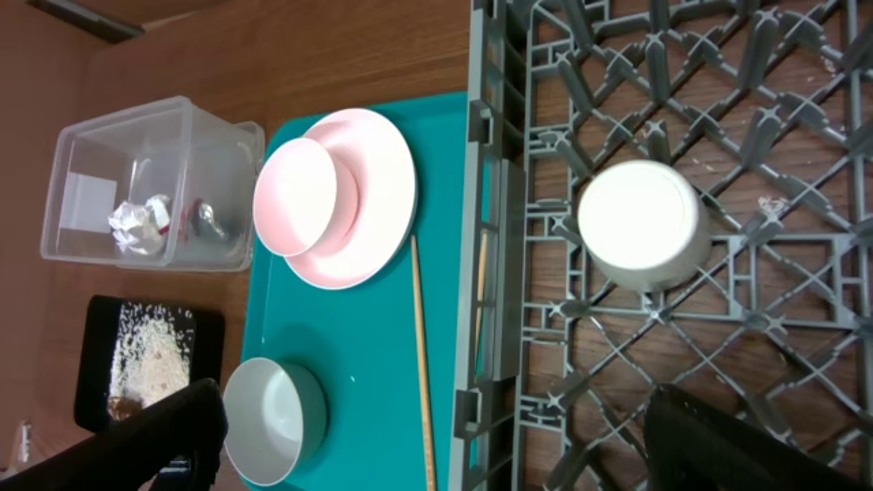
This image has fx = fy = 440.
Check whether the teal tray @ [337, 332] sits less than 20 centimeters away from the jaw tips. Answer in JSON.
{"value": false}
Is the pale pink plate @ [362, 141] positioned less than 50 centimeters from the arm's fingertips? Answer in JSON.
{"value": true}
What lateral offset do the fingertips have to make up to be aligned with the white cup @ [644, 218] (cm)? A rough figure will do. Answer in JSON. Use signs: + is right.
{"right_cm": 10}
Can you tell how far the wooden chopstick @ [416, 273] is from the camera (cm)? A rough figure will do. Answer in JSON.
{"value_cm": 41}
